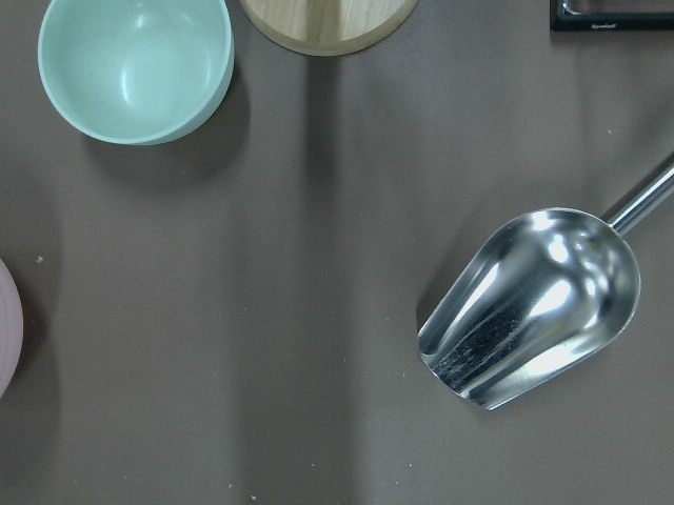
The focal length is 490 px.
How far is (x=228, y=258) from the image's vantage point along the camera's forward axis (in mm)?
364

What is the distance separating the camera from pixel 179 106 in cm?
36.6

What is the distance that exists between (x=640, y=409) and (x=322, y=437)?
8.66 inches

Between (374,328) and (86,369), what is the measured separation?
0.731ft

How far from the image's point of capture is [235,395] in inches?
14.19

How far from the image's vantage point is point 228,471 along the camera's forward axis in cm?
35.9

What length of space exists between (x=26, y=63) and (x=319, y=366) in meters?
0.33

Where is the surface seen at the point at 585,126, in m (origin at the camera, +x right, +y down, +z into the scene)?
(0.172, -0.087, 0.339)

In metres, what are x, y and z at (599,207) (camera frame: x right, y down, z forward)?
(0.181, -0.030, 0.336)

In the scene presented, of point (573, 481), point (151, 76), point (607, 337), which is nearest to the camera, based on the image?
point (607, 337)

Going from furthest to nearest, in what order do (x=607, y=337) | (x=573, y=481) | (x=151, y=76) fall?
(x=151, y=76) > (x=573, y=481) > (x=607, y=337)

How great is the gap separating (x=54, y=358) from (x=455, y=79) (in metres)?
0.37

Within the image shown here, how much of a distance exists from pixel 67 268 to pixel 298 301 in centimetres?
18.3

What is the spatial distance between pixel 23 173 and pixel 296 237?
0.23 m

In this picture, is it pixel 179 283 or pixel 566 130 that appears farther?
pixel 179 283

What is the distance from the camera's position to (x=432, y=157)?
0.35 meters

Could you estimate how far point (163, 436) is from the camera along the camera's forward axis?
0.36 metres

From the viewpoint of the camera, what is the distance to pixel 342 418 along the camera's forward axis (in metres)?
0.35

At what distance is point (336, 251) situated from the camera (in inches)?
14.00

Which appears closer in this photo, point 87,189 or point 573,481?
point 573,481

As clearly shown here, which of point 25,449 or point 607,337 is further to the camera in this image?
point 25,449

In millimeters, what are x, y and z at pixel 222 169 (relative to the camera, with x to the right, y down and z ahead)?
(-87, -61, 367)

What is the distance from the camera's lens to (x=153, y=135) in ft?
1.06
